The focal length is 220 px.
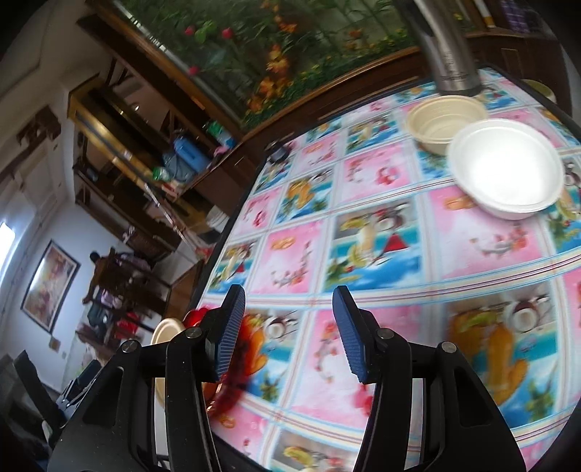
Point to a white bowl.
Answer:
(507, 169)

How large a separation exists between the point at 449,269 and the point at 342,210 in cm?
19.0

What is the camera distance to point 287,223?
40.9 centimetres

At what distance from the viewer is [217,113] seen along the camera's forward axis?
130.2 cm

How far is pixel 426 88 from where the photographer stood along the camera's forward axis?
383mm

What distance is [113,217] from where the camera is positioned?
3560 millimetres

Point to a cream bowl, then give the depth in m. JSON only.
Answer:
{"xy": [445, 122], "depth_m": 0.278}

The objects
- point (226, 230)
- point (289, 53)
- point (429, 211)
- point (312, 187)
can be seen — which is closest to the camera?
point (429, 211)

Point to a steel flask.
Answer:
(449, 55)

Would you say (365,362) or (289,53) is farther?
(289,53)

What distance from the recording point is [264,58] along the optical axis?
991mm

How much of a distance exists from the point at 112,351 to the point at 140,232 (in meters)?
2.012

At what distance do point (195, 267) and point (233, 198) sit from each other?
27.68 inches

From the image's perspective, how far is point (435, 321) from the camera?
159 mm

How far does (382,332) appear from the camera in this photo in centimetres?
7.6

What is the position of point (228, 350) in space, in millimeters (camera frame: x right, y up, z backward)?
(-25, -47, -83)

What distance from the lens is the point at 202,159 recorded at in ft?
5.280

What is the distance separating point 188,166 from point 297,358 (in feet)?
5.970

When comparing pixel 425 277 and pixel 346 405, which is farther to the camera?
pixel 425 277

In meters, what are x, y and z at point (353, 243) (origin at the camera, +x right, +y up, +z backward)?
(0.085, -0.007, -0.284)
